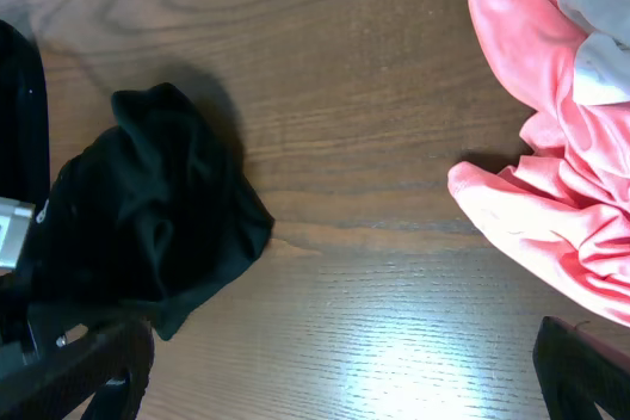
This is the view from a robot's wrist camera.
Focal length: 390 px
Operator: What's the lateral misalignment of the pink garment at 590,215 relative to the jaws? Measure in meters.
Robot: 0.131 to the right
Operator: Give the along-axis distance from the fingertip plane to the black garment at 152,233. Measure in meters. Leave out the unit.
Robot: 0.185
Operator: How far must you still advance to be level with the pink garment at 590,215? Measure in meters. Leave out the unit.
Robot: 0.113
